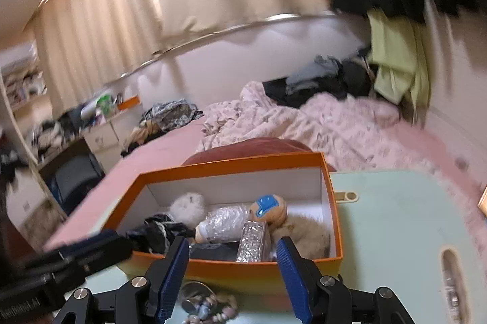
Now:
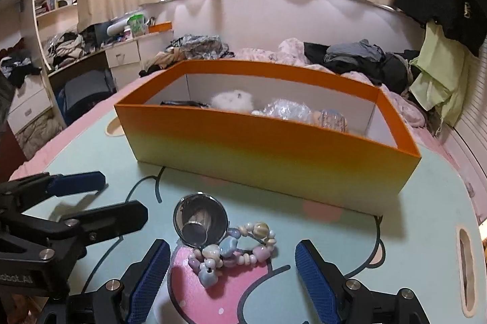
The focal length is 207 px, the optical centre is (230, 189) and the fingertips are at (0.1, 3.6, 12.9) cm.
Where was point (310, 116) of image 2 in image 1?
[243, 223]
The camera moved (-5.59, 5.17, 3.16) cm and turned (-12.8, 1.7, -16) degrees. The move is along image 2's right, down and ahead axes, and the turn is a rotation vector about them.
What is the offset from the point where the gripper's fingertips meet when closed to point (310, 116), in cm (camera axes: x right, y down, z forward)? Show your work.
Match in image 1: (243, 223)
Lens distortion: too large to triangulate
Depth: about 15.0 cm
Right of the camera: about 6.3 cm
Down from the camera: about -5.9 cm
From the fingertips = (right, down, depth) - fingertips = (6.3, -5.9, 15.0) - (0.1, 3.6, 12.9) = (6.2, -9.5, 2.1) cm
Would the fingertips close on that exact spot? no
